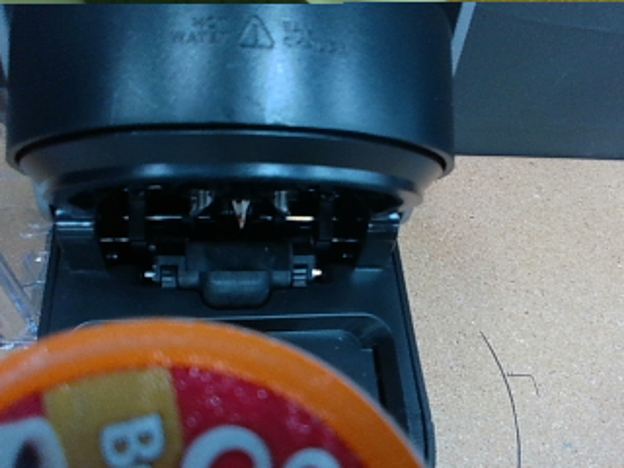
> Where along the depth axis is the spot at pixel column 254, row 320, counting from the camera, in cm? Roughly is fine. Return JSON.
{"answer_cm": 20}
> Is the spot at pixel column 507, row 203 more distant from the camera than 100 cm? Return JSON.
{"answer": false}
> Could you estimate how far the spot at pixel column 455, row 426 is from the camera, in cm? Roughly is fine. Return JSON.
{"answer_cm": 46}
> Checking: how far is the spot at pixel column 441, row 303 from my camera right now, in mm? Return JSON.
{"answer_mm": 517}
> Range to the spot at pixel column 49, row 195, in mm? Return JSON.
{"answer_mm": 135}
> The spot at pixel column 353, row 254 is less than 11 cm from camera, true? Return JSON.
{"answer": false}
